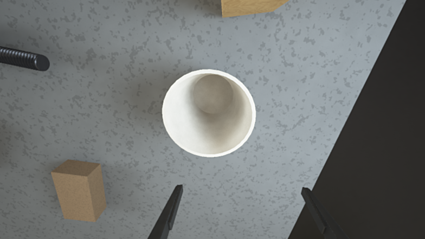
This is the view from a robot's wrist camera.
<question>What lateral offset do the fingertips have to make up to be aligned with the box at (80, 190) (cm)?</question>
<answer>For the box at (80, 190): 24.1cm left.</answer>
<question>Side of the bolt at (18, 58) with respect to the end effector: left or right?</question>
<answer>Left, that's it.</answer>
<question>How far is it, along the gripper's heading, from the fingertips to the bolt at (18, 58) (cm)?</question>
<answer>14.2cm more.</answer>
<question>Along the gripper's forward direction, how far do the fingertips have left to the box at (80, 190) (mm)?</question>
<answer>The box at (80, 190): 140mm.</answer>
